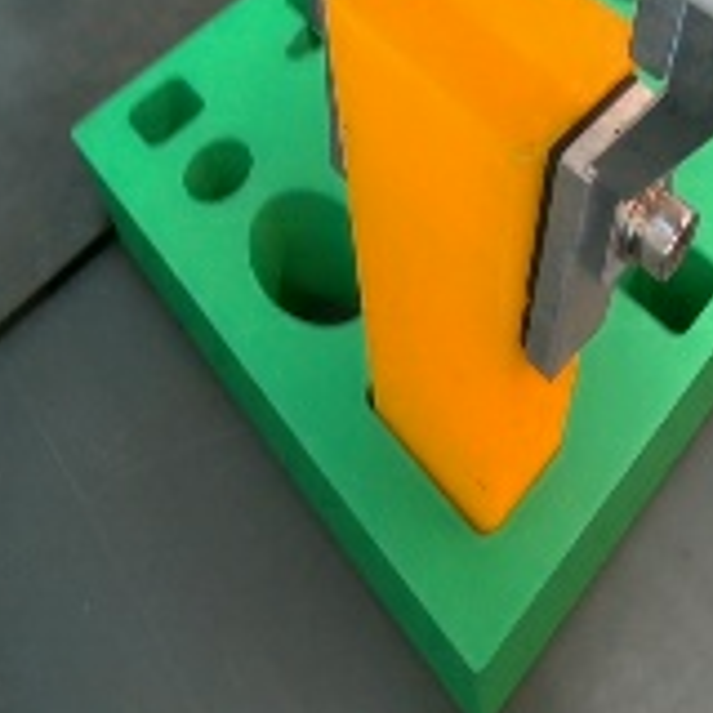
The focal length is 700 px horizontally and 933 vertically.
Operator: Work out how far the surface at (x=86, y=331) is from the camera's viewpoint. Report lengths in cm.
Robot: roughly 31.3 cm
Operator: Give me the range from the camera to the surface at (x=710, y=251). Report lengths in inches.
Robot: roughly 8.6 in
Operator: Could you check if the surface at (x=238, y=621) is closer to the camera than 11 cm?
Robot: no
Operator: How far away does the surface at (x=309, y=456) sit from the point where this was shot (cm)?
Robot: roughly 20.9 cm
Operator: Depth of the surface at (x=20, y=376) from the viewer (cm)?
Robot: roughly 30.8 cm
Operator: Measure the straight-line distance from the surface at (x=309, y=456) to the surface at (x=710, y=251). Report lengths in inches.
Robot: roughly 5.4 in
